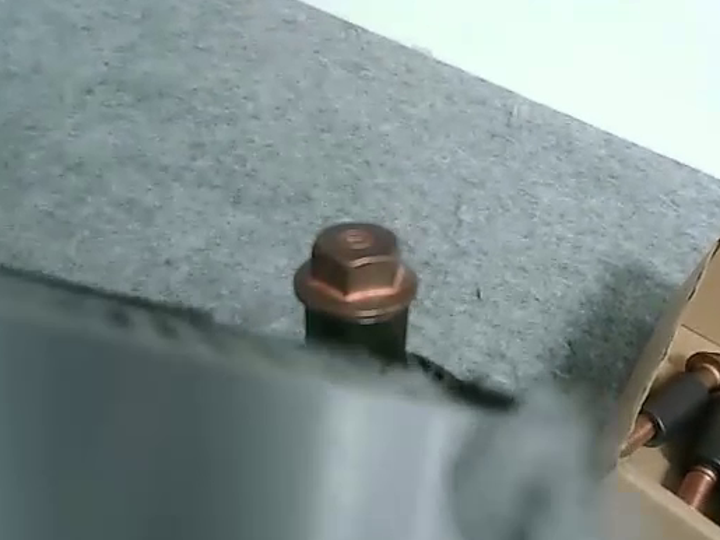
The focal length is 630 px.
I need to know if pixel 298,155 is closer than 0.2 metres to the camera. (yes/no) No
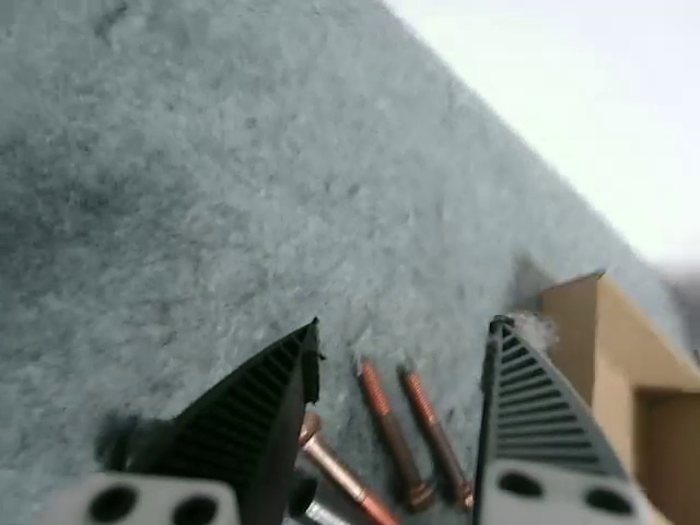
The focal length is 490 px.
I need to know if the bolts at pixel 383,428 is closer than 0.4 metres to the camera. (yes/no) Yes
